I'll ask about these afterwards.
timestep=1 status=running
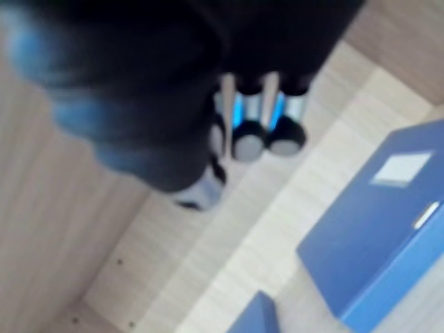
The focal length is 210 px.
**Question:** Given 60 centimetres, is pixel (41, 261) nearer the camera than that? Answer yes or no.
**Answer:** Yes

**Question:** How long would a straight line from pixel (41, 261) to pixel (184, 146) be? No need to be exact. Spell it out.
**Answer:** Thirty-one centimetres

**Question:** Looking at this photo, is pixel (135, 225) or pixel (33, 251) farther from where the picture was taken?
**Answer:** Pixel (135, 225)

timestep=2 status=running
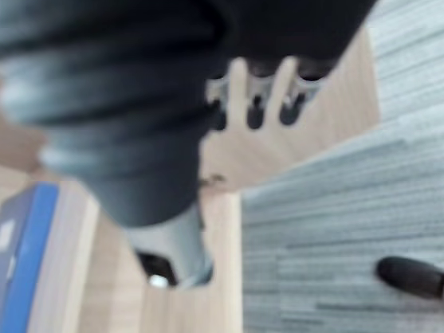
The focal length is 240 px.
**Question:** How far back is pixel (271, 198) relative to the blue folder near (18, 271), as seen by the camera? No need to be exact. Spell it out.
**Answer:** Thirty-two centimetres

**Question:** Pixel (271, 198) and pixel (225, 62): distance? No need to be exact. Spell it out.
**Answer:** Seventy centimetres

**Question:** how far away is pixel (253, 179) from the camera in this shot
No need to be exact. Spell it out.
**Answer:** Seventy-one centimetres

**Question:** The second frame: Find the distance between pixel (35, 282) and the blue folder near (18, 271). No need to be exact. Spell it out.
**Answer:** Three centimetres

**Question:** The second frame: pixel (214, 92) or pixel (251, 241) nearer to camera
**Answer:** Pixel (214, 92)

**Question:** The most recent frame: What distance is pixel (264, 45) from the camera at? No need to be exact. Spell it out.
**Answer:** Eight centimetres

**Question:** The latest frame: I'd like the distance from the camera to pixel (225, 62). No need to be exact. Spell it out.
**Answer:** Six centimetres

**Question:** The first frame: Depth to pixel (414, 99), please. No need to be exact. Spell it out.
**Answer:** Forty centimetres

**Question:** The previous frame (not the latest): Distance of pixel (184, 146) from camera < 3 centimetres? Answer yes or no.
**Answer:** No

